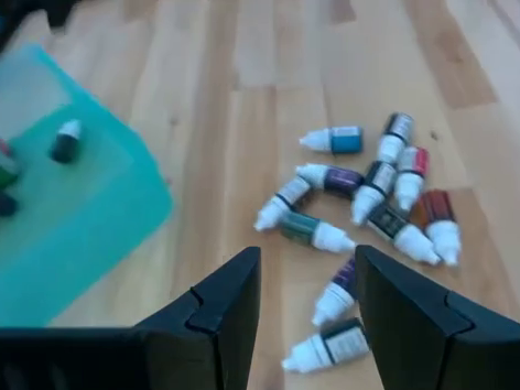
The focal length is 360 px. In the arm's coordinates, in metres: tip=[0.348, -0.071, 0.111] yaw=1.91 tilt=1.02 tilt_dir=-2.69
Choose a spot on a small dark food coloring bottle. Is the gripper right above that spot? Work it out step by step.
Small dark food coloring bottle: at (339, 181)
Going straight down, the gripper lands at: (331, 353)
Error right in the picture ≈ 0.016 m
Error up in the picture ≈ 0.110 m
Picture right, in the arm's axes = (cos(yaw), sin(yaw)) = (cos(1.91), sin(1.91)) = (-0.333, 0.943)
Picture up, in the arm's axes = (-sin(yaw), cos(yaw)) = (-0.943, -0.333)
Move = error right · picture right + error up · picture up = 0.016 · (-0.333, 0.943) + 0.110 · (-0.943, -0.333) = (-0.109, -0.022) m
New position = tip + move = (0.348, -0.071) + (-0.109, -0.022) = (0.239, -0.093) m
Distance to move = √((-0.109)² + (-0.022)²) = 0.111 m
Lined up (within 0.02 m)? 0.111 ≥ 0.02, so no
